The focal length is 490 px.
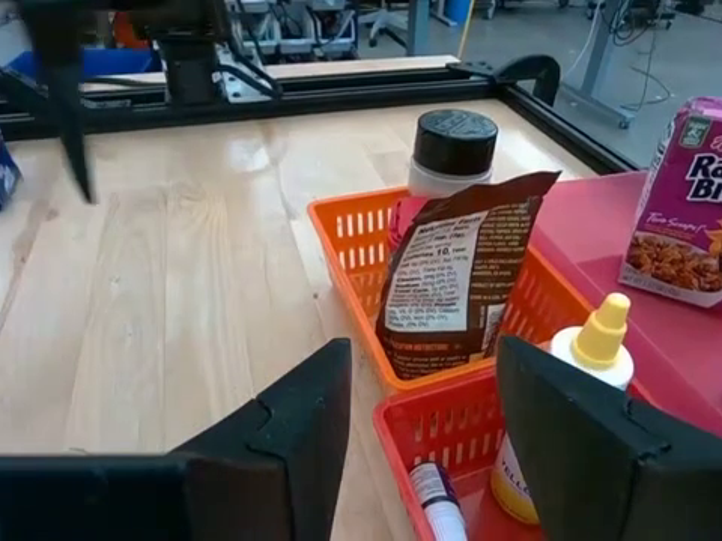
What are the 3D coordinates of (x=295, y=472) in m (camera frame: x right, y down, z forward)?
(-0.008, 0.026, 0.063)

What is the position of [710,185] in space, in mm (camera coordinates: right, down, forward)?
(200, -49, 270)

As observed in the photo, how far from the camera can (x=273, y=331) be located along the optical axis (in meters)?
0.298

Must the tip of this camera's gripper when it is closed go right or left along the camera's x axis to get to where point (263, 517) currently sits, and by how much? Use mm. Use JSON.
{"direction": "left", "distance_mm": 24}

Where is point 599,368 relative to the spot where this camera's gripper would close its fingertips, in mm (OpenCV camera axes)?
(63, 13, 44)

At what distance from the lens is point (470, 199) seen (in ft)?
0.636

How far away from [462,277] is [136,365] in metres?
0.189

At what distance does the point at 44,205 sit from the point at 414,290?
346 millimetres

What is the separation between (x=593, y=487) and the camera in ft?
0.219

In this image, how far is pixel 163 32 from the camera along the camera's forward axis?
478 mm

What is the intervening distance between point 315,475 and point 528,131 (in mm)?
531

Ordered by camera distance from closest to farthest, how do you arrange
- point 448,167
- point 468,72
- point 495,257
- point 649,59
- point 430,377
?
point 430,377 → point 495,257 → point 448,167 → point 468,72 → point 649,59

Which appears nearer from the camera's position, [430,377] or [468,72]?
[430,377]

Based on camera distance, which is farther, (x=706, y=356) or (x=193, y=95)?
(x=193, y=95)

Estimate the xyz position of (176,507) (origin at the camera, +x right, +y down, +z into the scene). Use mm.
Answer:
(-14, 17, 36)

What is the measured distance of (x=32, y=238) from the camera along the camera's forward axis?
367 millimetres

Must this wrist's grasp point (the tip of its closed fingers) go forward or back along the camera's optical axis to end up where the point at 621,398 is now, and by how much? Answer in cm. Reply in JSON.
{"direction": "back", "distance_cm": 3.6}

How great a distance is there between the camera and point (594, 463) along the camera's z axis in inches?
2.60

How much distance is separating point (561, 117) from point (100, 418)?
50.2 cm

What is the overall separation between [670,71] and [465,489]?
4.073 m

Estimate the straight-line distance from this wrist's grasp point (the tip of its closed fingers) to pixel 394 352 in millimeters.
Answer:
122

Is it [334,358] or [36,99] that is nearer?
[334,358]

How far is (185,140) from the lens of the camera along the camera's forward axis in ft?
1.640

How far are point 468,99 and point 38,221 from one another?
474 millimetres

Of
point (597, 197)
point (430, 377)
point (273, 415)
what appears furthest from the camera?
point (597, 197)

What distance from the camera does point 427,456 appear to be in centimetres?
21.3

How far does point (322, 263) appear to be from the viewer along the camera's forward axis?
1.146 feet
